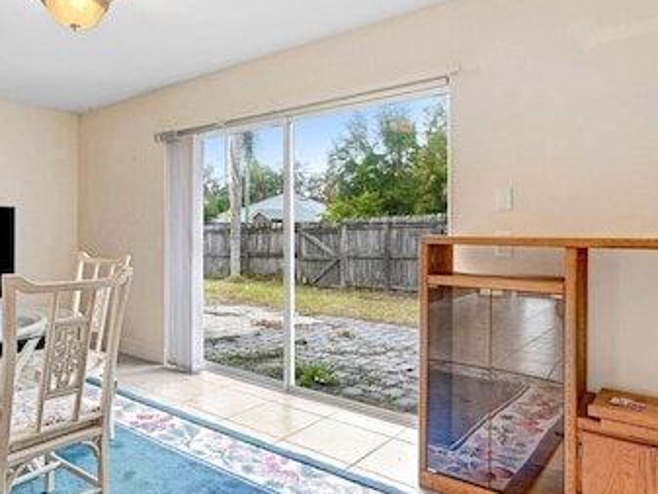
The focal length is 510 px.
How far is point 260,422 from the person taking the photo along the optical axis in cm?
321

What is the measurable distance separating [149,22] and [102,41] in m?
0.51

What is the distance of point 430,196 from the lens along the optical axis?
127 inches

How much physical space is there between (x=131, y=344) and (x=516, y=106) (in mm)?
3782

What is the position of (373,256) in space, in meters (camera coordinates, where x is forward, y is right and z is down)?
(3.56, 0.26, 0.06)

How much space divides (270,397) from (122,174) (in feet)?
8.47

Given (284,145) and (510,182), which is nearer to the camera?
(510,182)

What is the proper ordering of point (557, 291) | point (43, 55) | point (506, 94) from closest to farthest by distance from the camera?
point (557, 291) → point (506, 94) → point (43, 55)

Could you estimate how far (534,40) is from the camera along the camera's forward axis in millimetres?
2720

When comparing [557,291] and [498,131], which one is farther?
[498,131]

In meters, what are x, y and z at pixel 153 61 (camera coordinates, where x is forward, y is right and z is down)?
(3.62, -1.35, -1.41)

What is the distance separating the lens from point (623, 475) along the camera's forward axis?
2.19 metres

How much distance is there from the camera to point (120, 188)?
15.4 feet

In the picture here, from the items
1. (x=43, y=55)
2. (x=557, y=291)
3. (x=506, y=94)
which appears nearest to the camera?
(x=557, y=291)

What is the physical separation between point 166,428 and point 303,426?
83cm

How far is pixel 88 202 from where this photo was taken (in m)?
4.99

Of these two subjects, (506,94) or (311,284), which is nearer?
(506,94)

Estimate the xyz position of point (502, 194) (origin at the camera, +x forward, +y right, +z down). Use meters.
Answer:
(2.84, 0.87, -0.29)

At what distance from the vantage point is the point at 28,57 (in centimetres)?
335

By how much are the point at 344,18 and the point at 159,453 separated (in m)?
2.72

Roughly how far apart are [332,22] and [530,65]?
1.15 m

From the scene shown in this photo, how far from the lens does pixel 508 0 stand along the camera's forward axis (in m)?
2.77

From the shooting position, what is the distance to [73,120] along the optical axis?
5018 mm
